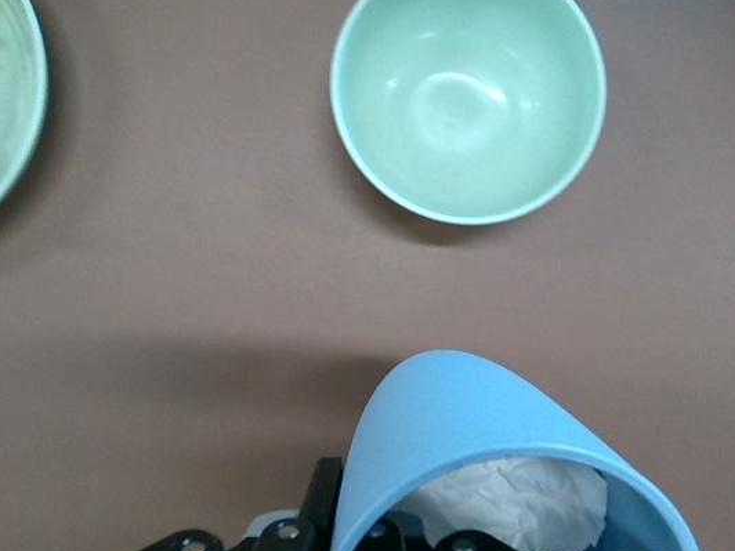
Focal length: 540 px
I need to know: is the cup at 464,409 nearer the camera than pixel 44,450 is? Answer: Yes
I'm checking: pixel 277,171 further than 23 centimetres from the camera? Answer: Yes
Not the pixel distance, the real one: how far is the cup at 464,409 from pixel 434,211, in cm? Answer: Approx. 14.8 centimetres
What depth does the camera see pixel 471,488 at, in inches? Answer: Approx. 6.2 inches
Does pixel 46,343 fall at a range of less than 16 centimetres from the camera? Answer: No
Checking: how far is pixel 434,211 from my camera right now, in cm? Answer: Approx. 26.5 centimetres
